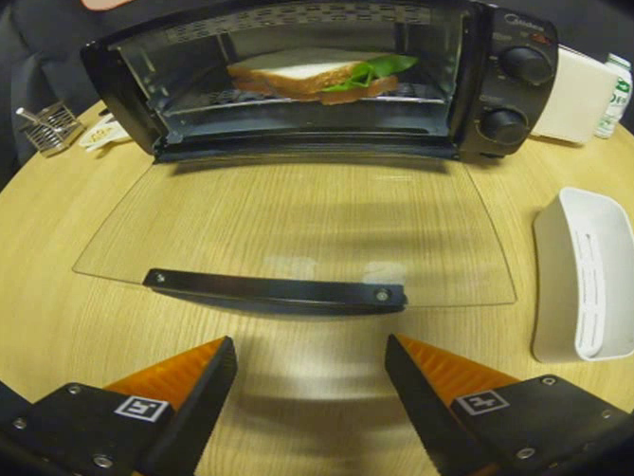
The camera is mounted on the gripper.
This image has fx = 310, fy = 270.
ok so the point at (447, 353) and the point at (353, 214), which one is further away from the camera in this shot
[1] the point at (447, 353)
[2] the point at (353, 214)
[2]
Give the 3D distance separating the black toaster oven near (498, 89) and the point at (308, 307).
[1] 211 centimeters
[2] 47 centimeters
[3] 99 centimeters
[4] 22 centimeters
[4]
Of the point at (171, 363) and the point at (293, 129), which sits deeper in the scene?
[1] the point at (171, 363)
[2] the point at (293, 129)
[2]
